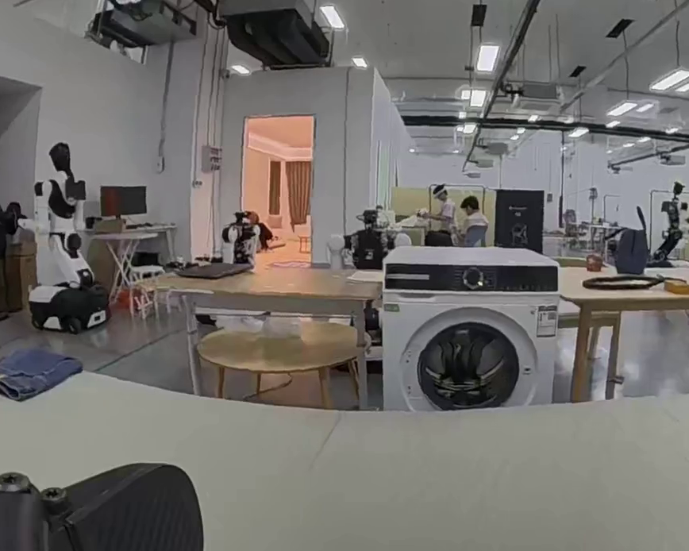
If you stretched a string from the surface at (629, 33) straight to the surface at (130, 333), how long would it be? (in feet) ~34.0 feet
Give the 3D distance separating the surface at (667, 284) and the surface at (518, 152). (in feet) ~24.2 feet
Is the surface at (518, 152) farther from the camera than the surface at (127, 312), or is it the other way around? the surface at (518, 152)
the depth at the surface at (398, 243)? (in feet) ~9.8 feet
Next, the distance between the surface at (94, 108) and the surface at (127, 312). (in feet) ~8.7 feet
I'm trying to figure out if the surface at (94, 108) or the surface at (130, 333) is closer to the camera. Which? the surface at (130, 333)
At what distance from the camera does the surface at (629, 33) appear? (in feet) ~24.3 feet
